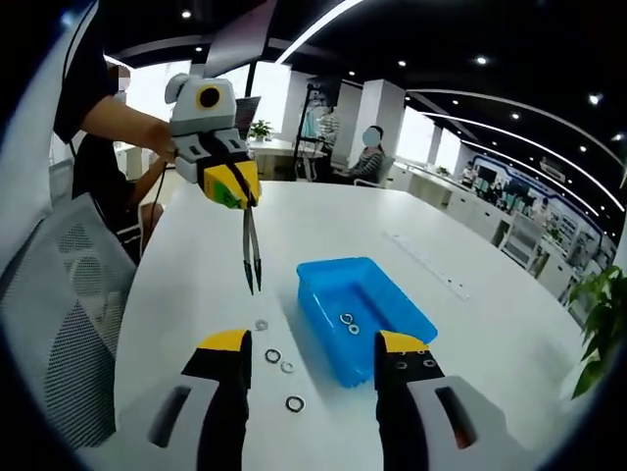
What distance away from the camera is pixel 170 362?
155 mm

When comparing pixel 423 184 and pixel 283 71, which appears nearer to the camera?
pixel 423 184

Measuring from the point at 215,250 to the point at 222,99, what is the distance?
0.262 meters

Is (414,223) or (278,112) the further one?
(278,112)

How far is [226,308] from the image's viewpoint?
0.247 meters

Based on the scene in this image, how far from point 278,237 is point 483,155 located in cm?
758.2

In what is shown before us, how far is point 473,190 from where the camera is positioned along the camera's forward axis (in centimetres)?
395.3

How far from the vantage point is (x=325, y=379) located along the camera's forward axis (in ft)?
0.610

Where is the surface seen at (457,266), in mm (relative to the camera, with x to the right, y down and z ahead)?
(377, 70, 453)

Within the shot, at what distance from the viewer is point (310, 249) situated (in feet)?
1.348

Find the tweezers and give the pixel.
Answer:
[252,250]

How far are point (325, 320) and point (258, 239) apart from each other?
25.4 centimetres

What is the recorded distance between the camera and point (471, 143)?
4.701 metres

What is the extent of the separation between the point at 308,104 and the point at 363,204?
5.097 feet

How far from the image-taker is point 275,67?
3.116m

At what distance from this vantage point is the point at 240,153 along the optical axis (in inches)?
7.20

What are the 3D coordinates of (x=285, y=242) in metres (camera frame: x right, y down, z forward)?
(-0.060, 0.006, 0.418)

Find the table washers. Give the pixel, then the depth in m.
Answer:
(272, 356), 0.201 m

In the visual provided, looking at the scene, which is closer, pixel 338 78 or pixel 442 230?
pixel 442 230

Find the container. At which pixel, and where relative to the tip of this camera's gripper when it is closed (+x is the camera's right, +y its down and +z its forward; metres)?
(382, 295), offset (0.096, 0.020, 0.160)
